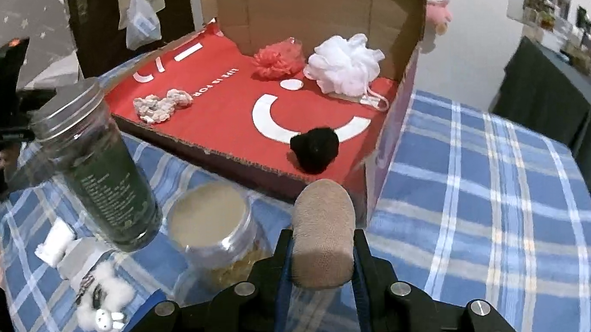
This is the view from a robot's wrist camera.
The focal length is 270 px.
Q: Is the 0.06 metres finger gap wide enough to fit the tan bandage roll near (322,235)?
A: yes
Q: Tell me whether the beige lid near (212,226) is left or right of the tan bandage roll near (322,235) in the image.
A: left
